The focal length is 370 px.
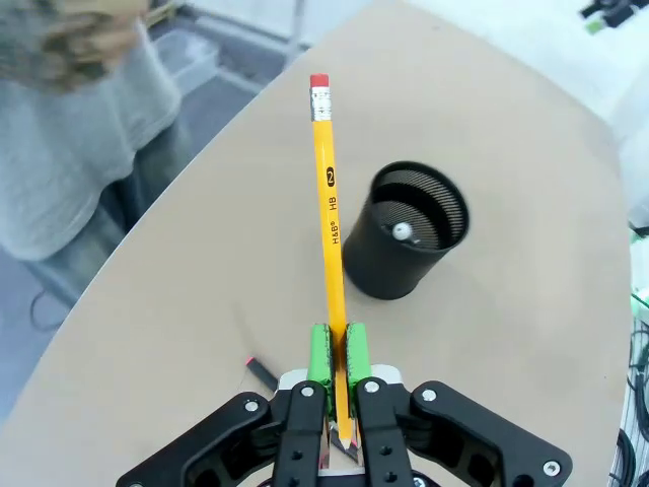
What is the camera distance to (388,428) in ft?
0.292

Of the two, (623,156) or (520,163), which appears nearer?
(520,163)

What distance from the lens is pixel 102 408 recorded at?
0.243 m

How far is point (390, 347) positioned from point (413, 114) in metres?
0.310

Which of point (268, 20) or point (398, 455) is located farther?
point (268, 20)

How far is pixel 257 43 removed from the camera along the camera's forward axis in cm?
191.2

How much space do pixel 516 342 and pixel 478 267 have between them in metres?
0.090

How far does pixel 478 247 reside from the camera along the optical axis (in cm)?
37.7

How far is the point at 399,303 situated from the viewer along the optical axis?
0.332m

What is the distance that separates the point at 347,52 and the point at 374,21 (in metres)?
0.138

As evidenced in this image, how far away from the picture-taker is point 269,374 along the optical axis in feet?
0.910

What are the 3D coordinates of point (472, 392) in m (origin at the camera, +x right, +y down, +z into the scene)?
(0.137, 0.133, 0.303)

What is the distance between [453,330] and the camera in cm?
32.9

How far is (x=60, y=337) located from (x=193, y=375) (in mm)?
131

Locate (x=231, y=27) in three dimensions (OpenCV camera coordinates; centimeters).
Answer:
(-57.5, -137.5, 196.2)

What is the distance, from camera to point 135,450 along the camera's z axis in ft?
0.766

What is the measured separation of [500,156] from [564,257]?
161 mm

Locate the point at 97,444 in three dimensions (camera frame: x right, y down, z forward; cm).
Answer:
(-18.3, 15.9, 22.8)

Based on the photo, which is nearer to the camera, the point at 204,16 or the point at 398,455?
the point at 398,455

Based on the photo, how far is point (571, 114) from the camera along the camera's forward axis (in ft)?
1.871

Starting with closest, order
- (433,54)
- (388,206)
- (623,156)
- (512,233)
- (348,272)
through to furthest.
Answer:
(388,206) < (348,272) < (512,233) < (433,54) < (623,156)

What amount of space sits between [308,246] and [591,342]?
35.4cm

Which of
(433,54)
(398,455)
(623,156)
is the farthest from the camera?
(623,156)
